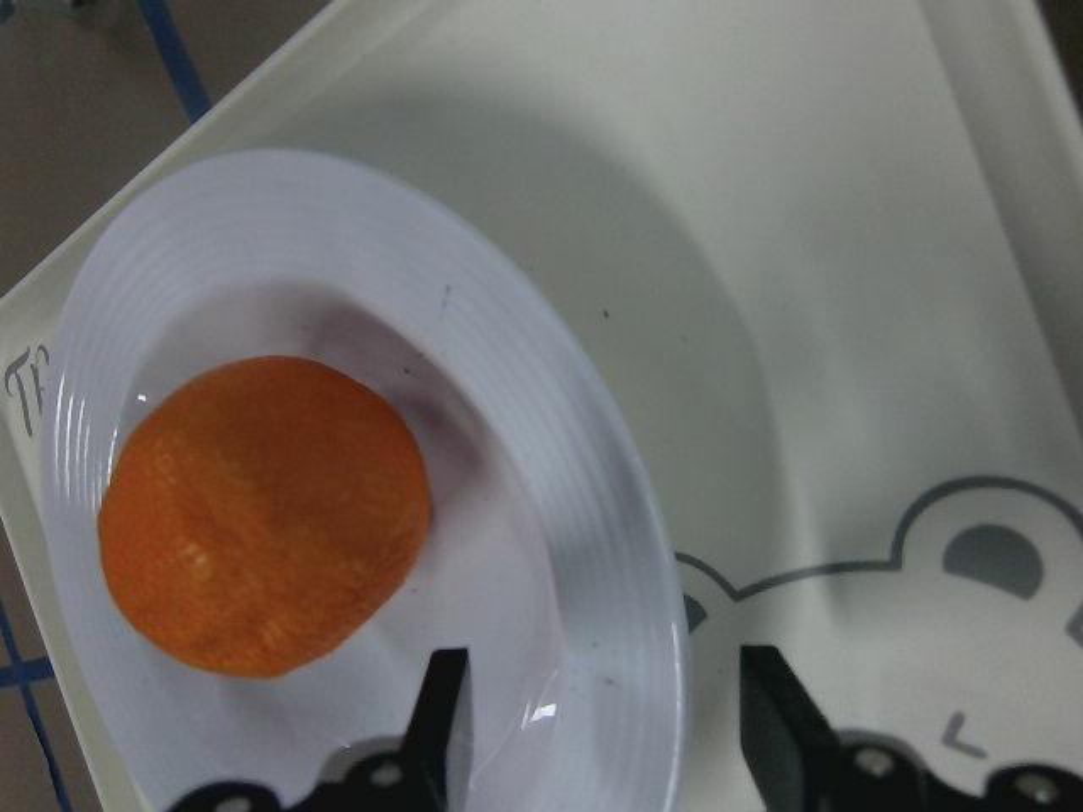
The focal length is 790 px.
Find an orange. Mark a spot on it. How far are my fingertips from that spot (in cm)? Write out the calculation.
Where the fingertips would meet: at (602, 689), depth ≈ 16.0 cm
Orange: at (264, 515), depth ≈ 16.8 cm
Forward = object depth - fingertip depth = 16.8 - 16.0 = 0.8 cm
Right of the fingertips ≈ -7.2 cm
Down from the fingertips ≈ -3.4 cm
Distance = √(forward² + right² + down²) = √(0.8² + (-7.2)² + (-3.4)²) = 8.0 cm
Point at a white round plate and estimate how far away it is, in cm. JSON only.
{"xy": [264, 252], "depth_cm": 19.3}
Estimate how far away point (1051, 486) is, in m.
0.14
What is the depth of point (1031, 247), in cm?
13.9
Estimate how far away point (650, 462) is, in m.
0.18
